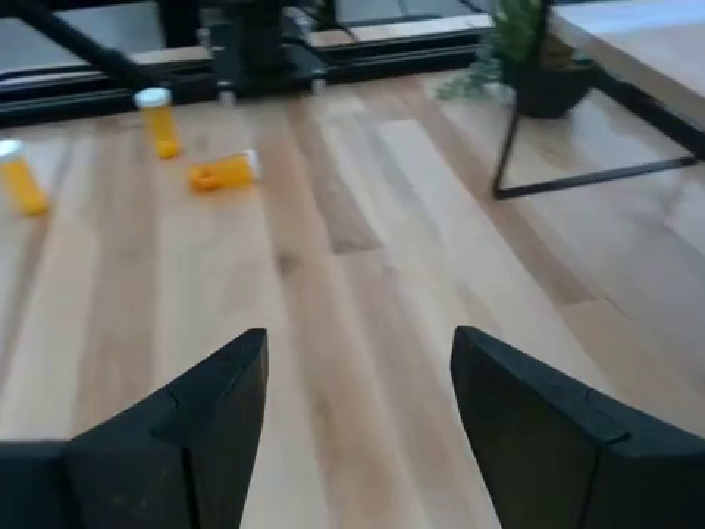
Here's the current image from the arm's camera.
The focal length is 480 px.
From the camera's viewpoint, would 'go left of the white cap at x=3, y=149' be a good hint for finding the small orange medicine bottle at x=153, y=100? no
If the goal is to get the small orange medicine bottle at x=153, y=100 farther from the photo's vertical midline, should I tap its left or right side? right
